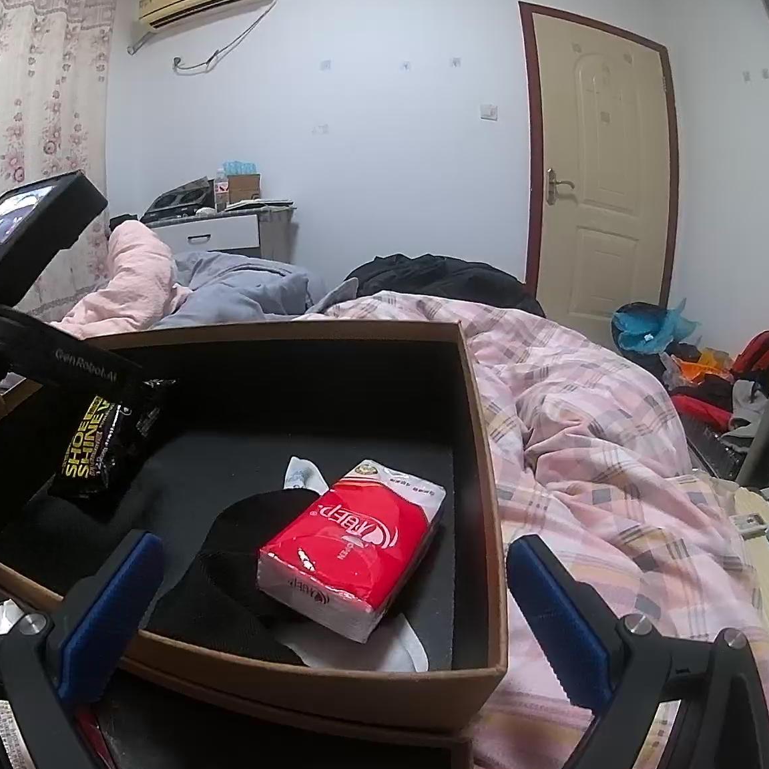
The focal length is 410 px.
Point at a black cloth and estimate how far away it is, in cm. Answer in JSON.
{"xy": [234, 568], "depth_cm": 17.9}
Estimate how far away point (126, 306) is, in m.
0.544
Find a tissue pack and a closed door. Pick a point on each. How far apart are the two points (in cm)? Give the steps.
Tissue pack: at (348, 541), depth ≈ 17.1 cm
Closed door: at (601, 167), depth ≈ 150.9 cm
Offset in the image plane ≈ 200.4 cm
Depth offset = 150.9 - 17.1 = 133.8 cm
Distance = √(offset in the image plane² + depth offset²) = √(200.4² + 133.8²) = 241.0 cm
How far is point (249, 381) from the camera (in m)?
0.331
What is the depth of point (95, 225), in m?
1.654
